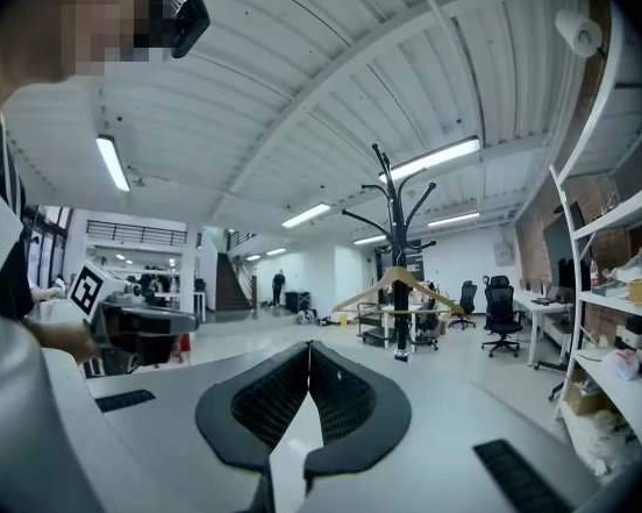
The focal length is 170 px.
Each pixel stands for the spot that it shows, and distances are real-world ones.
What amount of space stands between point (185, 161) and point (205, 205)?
152.7 cm

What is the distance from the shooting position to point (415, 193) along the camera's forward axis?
3129 millimetres

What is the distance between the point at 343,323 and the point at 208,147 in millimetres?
4986

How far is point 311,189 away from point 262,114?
64.04 inches

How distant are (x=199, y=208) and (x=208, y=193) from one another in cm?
84.4

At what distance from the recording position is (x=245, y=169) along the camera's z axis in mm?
2001

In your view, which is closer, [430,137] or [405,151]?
[430,137]

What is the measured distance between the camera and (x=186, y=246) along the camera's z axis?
128.21 inches

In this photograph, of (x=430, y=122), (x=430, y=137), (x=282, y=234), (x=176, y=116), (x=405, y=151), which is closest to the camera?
(x=176, y=116)

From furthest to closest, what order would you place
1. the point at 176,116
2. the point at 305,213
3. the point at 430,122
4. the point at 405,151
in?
the point at 305,213 → the point at 405,151 → the point at 430,122 → the point at 176,116

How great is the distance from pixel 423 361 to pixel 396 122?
10.405ft

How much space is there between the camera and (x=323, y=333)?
416.8 centimetres

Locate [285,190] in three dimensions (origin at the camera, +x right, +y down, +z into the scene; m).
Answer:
(-0.620, -1.185, 2.971)

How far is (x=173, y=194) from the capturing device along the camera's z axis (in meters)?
2.65

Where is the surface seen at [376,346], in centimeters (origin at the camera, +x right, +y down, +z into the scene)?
(106.6, 169.3, 307.0)

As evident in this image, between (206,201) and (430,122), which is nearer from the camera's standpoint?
(430,122)

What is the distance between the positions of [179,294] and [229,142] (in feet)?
10.07

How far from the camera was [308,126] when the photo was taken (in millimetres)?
1658

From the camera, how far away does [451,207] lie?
3575 mm

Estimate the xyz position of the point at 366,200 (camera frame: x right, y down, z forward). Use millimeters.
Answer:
(845, -1017, 3100)

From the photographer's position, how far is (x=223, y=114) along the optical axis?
1.35 metres

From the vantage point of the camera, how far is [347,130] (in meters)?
1.74

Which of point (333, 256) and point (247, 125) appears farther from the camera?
point (333, 256)
